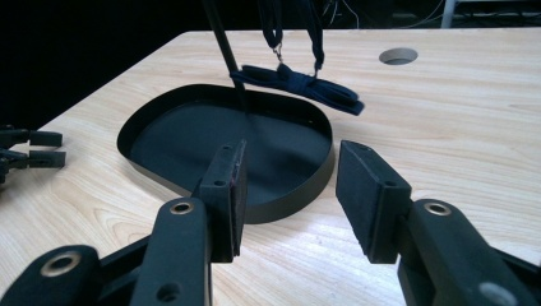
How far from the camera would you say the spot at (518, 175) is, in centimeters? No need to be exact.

The camera is 22 centimeters from the spot at (518, 175).

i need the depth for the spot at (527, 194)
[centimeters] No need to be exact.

21 centimeters or so.

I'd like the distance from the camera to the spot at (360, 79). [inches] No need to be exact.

Approximately 14 inches.

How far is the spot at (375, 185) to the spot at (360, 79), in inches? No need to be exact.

Looks like 13 inches.

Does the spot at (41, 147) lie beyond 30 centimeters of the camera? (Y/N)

Y

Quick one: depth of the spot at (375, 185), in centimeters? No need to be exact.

Somewhere near 8 centimeters.

